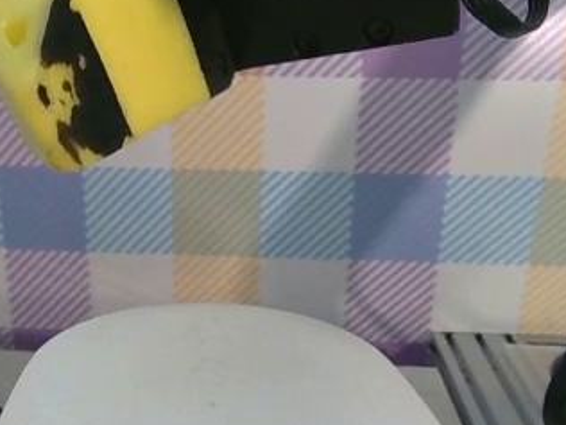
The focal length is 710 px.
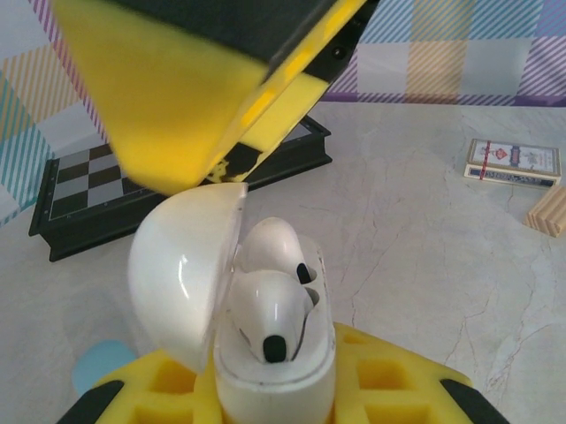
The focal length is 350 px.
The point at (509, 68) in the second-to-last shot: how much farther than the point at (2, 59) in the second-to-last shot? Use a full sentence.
Seen from the camera, the point at (509, 68) in the second-to-last shot lies further off than the point at (2, 59) in the second-to-last shot by about 56.9 centimetres.
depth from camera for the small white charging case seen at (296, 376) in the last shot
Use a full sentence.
The depth at the small white charging case seen at (296, 376) in the last shot is 4.9 centimetres.
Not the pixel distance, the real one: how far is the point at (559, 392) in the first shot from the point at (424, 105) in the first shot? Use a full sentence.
The straight-line distance between the point at (559, 392) in the first shot and the point at (424, 105) in the first shot is 34.3 centimetres.
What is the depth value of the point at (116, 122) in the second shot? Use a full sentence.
The range from the camera to the point at (116, 122) in the second shot is 6.3 centimetres.
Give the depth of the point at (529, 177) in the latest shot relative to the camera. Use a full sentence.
Along the camera's viewing axis, the point at (529, 177) in the latest shot is 36.4 centimetres out.
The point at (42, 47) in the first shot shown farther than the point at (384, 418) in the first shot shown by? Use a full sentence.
The camera's distance to the point at (42, 47) in the first shot shown is greater than its distance to the point at (384, 418) in the first shot shown by 2.4 centimetres.
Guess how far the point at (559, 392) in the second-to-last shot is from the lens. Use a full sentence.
Looking through the camera, the point at (559, 392) in the second-to-last shot is about 39.1 centimetres away.
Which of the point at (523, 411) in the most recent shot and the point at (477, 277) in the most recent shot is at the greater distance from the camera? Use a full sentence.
Looking at the point at (523, 411) in the most recent shot and the point at (477, 277) in the most recent shot, the one further back is the point at (477, 277) in the most recent shot.
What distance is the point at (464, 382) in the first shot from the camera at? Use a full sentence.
The estimated depth of the point at (464, 382) in the first shot from the camera is 63.2 centimetres.
